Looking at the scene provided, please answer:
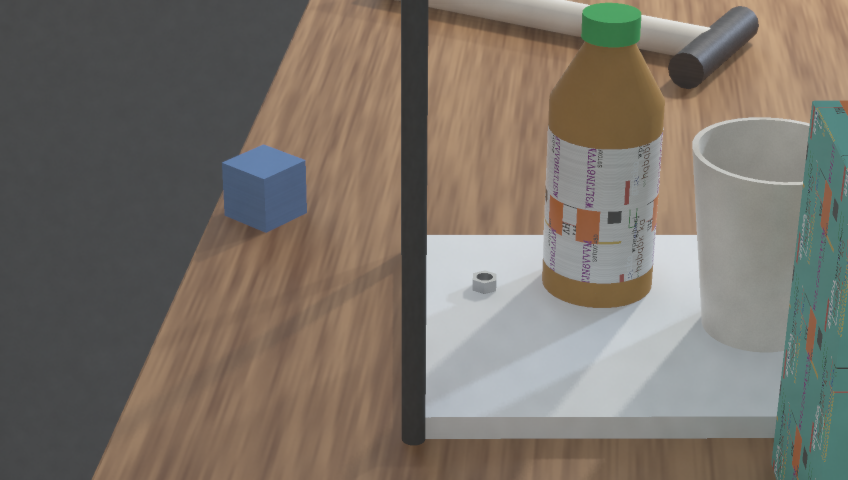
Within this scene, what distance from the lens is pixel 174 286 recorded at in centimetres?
242.8

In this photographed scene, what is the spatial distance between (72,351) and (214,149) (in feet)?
2.07

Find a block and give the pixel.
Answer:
[264, 188]

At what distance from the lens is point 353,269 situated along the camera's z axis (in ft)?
3.35

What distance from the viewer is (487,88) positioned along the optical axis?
1259mm

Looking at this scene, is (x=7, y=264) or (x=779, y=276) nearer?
(x=779, y=276)

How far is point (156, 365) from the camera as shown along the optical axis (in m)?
0.93

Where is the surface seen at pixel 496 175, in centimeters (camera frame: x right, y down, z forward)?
(4.6, -4.1, 113.2)

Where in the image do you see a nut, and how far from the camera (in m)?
[484,282], 0.967 m

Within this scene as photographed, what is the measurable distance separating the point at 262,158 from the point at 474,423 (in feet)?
0.90

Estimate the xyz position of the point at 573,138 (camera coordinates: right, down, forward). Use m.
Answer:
(0.076, -0.052, 0.919)

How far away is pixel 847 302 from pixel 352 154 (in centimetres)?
50.5

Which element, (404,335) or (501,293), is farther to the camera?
(501,293)

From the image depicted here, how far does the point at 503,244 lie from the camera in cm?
102.1

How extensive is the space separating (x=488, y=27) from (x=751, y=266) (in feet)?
1.71

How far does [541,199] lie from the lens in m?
1.10

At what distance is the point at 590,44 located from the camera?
91.2 centimetres

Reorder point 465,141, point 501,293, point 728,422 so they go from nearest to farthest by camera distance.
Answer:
point 728,422, point 501,293, point 465,141

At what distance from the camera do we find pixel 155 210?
2633mm
